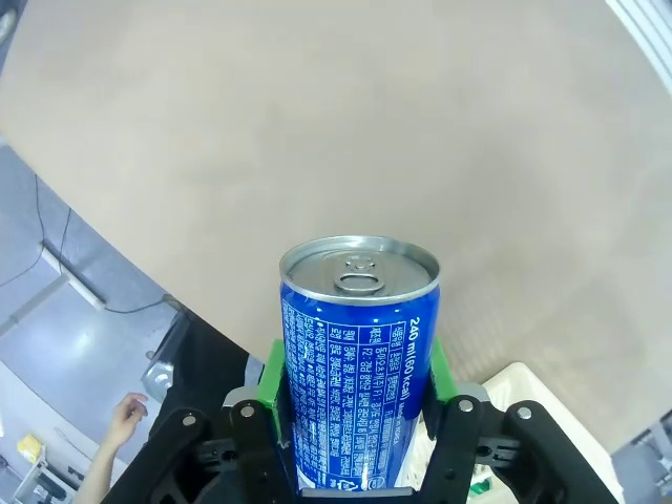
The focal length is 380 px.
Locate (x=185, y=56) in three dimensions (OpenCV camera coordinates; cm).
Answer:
(-15.3, -20.7, 33.1)

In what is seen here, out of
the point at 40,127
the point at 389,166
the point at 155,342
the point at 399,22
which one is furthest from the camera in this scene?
the point at 155,342

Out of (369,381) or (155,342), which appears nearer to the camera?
(369,381)

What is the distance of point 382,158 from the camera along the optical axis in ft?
1.162

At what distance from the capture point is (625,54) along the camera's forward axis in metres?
0.264

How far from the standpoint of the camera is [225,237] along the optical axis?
41.4 cm

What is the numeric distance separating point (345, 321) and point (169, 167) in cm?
35.7

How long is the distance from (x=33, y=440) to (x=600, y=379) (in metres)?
3.769

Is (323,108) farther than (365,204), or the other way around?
(365,204)

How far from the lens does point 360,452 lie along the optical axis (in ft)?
0.384

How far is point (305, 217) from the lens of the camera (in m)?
0.391

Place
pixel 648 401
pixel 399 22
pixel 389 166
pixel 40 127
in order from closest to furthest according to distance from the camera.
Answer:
pixel 399 22
pixel 389 166
pixel 40 127
pixel 648 401

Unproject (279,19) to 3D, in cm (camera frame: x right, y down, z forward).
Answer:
(-5.2, -22.5, 30.7)

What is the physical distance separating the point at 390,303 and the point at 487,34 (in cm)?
31.2

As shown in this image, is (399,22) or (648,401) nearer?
(399,22)

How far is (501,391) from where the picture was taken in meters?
0.423

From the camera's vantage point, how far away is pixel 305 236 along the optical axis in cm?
40.0

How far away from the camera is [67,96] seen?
36.1 cm

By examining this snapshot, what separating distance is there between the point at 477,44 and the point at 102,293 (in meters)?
1.875

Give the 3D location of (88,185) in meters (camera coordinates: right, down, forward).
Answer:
(-0.315, -0.094, 0.411)

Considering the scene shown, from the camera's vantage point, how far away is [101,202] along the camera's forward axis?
0.418 m

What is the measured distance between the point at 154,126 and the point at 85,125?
11.0 centimetres

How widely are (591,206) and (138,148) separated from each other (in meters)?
0.504
